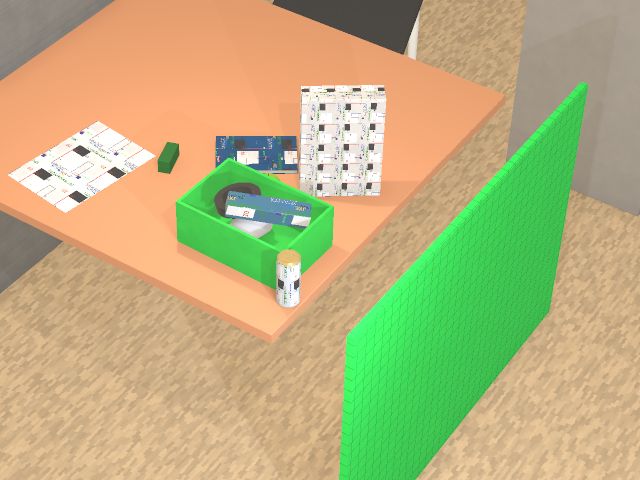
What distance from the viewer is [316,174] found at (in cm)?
370.2

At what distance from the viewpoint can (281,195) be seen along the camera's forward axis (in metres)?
3.61

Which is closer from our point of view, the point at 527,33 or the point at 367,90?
the point at 367,90

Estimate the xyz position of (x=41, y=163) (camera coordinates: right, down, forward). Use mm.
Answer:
(-683, -188, 3815)

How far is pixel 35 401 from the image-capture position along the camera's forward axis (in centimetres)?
414.1

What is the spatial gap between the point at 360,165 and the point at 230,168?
30.8 cm

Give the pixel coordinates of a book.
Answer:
(259, 152)

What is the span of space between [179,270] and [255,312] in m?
0.22

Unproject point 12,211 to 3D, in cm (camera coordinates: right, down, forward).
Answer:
(-73.0, -6.8, 369.6)

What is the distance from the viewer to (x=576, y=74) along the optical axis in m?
4.60

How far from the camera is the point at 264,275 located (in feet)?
11.46

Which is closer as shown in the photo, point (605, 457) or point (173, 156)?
point (173, 156)

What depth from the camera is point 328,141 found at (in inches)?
143.24

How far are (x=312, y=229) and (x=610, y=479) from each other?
1114 millimetres

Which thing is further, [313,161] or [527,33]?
[527,33]

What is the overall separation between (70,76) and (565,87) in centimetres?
150.0

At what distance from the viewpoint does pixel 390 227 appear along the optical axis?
15.452 ft

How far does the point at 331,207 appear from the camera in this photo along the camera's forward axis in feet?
11.59
